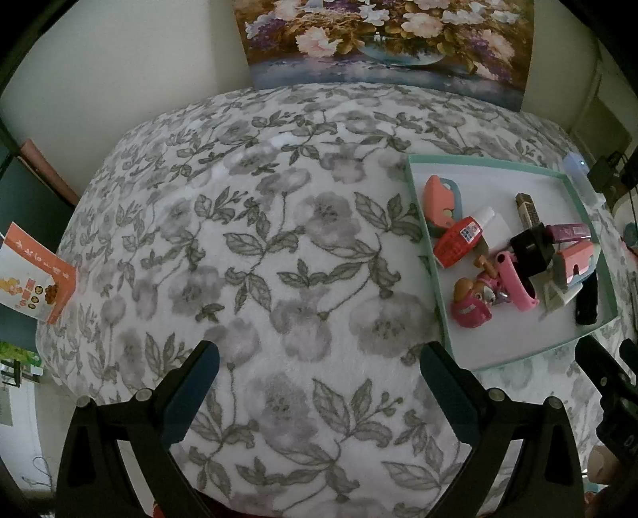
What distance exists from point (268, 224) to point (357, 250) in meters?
0.101

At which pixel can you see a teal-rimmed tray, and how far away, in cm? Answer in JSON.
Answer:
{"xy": [492, 193], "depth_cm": 23.5}

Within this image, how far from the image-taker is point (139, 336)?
0.233m

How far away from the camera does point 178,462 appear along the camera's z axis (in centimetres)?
17.1

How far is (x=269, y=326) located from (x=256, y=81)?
0.499m

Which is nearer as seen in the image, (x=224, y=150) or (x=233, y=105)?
(x=224, y=150)

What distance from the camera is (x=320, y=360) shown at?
0.202 metres

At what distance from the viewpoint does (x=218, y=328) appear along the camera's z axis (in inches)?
8.86

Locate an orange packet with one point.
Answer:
(32, 275)

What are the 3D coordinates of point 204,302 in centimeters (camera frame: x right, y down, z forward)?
(-11.9, 3.0, 23.8)

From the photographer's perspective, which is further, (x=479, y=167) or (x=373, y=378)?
(x=479, y=167)

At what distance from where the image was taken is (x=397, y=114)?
313 millimetres

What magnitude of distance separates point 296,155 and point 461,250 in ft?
0.772

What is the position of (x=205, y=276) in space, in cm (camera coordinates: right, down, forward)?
(-12.3, 0.3, 25.0)

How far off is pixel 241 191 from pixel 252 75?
1.092 ft

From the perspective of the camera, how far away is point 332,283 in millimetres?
227

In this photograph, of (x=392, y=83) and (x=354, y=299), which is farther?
(x=392, y=83)

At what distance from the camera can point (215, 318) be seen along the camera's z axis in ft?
0.752

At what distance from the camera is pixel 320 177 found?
0.278 metres
